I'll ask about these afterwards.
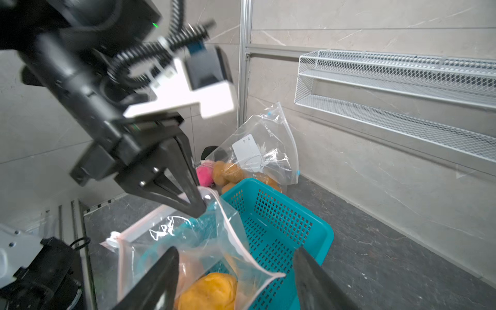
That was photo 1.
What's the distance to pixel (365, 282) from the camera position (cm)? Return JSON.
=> {"result_cm": 40.8}
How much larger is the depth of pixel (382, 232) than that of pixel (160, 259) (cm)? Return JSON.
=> {"result_cm": 44.3}
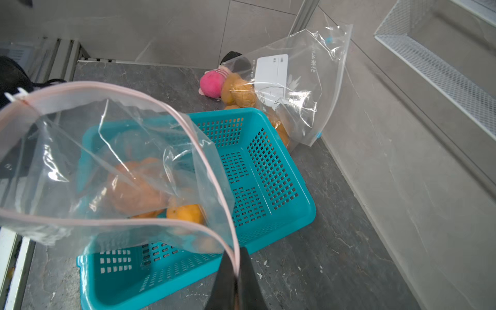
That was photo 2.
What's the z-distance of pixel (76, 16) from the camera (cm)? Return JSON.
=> {"result_cm": 47.3}
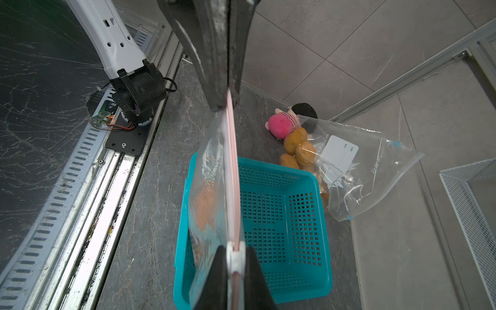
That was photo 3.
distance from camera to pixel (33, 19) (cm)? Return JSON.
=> {"result_cm": 39.5}
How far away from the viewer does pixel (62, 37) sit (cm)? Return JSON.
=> {"result_cm": 41.0}
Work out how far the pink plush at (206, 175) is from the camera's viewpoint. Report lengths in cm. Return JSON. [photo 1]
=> {"result_cm": 61.1}
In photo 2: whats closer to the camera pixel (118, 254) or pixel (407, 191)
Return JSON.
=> {"result": "pixel (118, 254)"}
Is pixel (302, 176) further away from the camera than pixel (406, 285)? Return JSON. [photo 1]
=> {"result": true}
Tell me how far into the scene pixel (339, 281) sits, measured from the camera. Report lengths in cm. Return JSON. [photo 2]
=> {"result_cm": 37.0}
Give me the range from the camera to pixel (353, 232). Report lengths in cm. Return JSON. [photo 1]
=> {"result_cm": 51.2}
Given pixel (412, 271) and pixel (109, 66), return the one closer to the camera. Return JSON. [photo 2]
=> {"result": "pixel (412, 271)"}
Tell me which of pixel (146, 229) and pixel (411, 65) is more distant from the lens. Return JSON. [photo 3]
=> {"result": "pixel (411, 65)"}
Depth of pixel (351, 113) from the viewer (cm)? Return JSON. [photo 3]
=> {"result_cm": 76.0}
